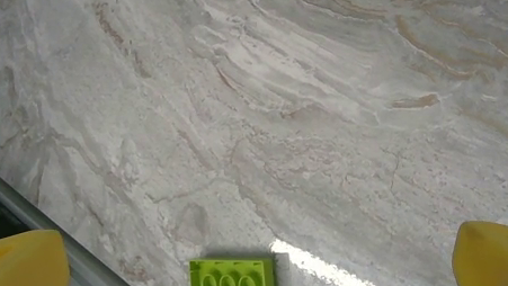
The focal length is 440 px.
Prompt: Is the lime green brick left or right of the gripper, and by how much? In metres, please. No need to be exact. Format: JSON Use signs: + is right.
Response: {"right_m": -0.02}

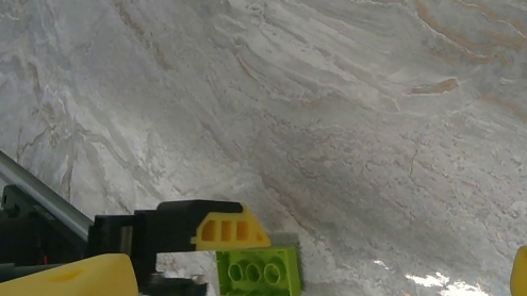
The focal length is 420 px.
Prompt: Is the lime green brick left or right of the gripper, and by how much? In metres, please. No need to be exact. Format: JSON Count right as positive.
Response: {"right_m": -0.04}

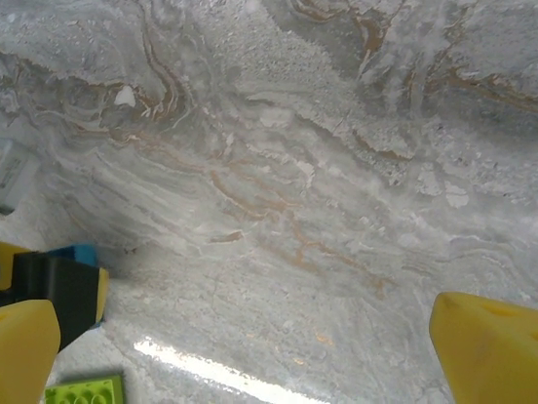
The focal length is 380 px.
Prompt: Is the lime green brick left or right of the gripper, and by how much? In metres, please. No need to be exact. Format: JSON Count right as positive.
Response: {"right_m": -0.10}

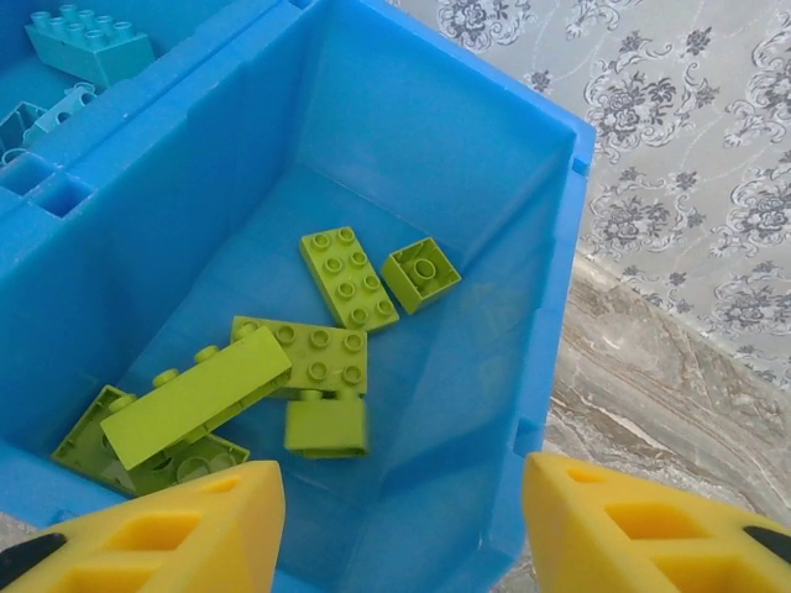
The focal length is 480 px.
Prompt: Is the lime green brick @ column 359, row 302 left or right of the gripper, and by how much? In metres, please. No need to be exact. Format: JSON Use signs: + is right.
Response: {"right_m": -0.02}

